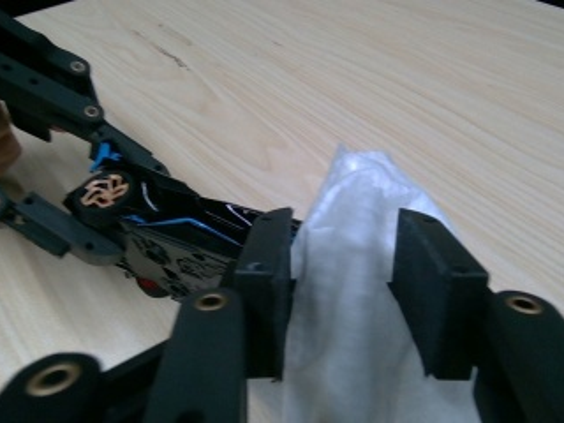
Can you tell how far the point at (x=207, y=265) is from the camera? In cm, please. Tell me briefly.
Roughly 13.4cm from the viewpoint.
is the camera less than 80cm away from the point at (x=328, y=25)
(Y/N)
Y.
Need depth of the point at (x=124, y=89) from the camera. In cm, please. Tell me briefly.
Depth: 30.7cm.
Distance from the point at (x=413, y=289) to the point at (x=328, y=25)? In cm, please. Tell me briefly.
34.1cm
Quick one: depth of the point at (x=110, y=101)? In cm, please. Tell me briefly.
Estimated at 29.7cm.
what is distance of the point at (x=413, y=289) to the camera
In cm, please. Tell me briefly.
Depth: 8.5cm.
